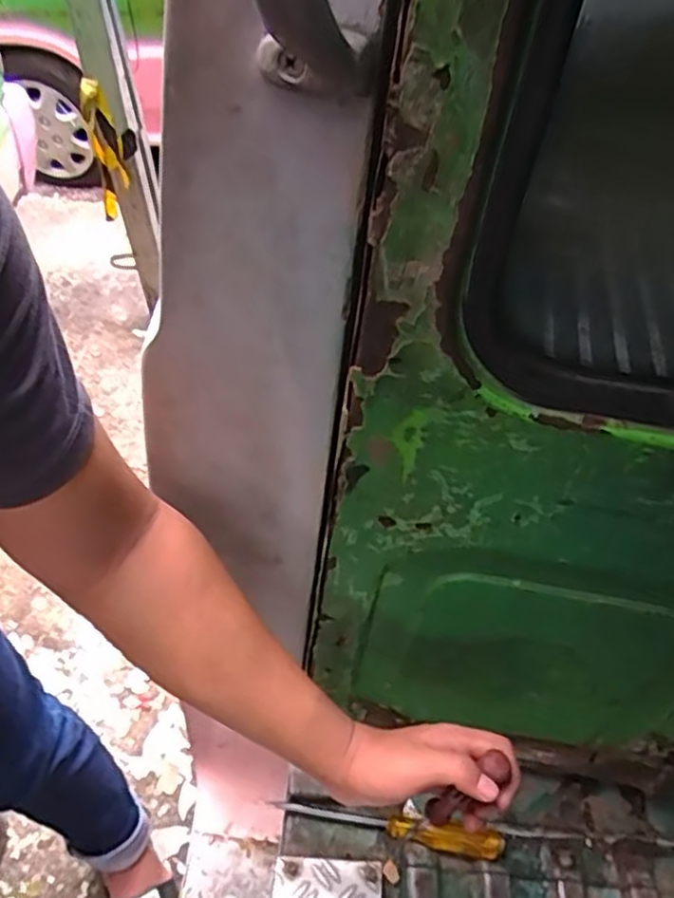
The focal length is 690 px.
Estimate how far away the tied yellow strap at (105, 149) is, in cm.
157.7
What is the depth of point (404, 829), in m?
0.655
